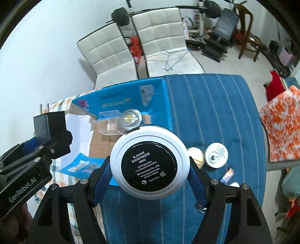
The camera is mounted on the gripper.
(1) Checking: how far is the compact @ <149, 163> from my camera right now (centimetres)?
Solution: 8.1 centimetres.
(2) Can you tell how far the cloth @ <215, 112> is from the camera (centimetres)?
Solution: 32.1 centimetres.
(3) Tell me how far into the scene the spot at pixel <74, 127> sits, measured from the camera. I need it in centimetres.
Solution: 34.4 centimetres.
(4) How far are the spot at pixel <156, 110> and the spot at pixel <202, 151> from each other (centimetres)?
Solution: 17.7 centimetres.
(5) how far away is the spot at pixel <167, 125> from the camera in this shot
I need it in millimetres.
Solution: 235 millimetres.
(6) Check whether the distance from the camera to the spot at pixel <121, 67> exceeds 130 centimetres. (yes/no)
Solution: No.
